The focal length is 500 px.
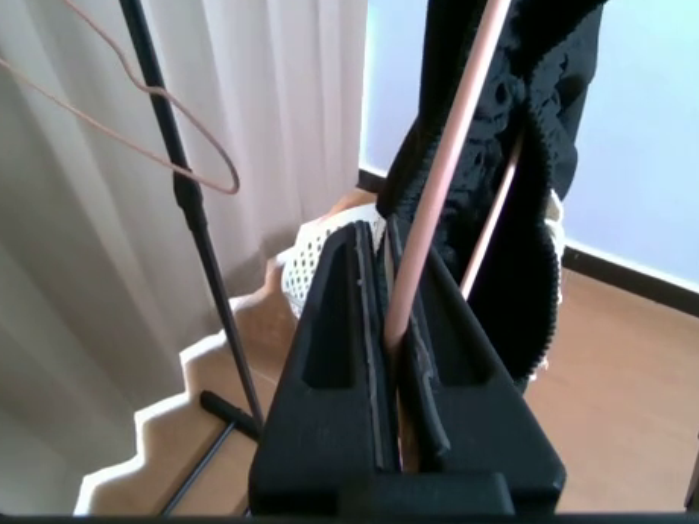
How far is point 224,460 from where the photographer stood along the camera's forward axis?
122.7 cm

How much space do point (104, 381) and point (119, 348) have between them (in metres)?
0.081

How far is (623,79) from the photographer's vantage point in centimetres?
124.2

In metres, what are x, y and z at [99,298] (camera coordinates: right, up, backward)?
(-0.476, -0.069, -0.926)

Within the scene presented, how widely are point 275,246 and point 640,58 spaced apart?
1018 mm

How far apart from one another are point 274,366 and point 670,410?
3.513 ft

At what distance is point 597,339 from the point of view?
1.474 meters

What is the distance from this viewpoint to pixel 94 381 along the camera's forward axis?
101.0 cm

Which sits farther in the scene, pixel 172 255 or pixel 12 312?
pixel 172 255

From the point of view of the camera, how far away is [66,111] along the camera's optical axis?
27.95 inches

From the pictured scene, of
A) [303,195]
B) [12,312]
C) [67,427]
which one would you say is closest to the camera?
[12,312]

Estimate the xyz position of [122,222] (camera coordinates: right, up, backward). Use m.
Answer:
(-0.414, 0.072, -0.888)

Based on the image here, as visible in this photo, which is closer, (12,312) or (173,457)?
(12,312)

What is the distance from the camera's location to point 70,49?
2.201 ft

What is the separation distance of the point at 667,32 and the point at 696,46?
6.8cm

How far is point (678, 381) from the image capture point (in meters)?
1.369

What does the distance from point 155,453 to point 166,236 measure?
0.610 m

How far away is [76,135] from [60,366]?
0.450 meters

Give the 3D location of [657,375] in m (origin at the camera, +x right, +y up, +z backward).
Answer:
(0.858, -0.318, -1.386)

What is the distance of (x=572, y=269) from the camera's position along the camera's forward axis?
166.3 cm

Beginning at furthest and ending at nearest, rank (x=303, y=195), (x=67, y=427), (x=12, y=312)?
(x=303, y=195) → (x=67, y=427) → (x=12, y=312)

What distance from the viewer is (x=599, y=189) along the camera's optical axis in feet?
4.813
